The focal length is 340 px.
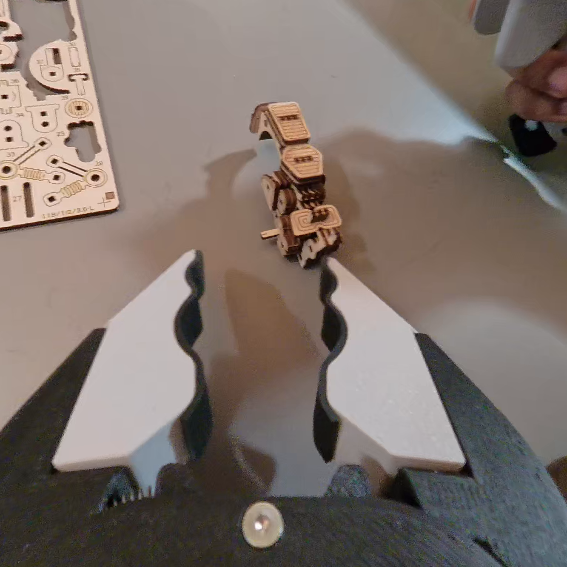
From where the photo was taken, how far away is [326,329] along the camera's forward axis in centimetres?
11.1

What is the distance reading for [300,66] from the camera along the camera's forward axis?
23.4cm

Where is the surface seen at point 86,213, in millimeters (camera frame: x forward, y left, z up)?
(163, 97, 34)

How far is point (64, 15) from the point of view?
0.684 feet

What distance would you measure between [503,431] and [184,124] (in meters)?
0.203

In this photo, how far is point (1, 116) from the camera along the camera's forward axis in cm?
17.2

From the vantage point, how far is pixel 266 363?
158 mm

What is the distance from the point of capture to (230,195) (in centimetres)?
18.7

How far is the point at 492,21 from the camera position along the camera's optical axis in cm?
17.3

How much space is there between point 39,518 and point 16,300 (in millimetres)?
125

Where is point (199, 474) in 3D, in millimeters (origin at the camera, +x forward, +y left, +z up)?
(136, 35, -78)

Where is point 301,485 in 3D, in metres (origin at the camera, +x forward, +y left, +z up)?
(0.142, -0.007, -0.085)

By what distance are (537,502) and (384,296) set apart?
0.426 feet

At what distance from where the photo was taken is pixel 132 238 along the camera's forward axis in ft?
0.545

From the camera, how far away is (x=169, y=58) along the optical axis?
0.213 m
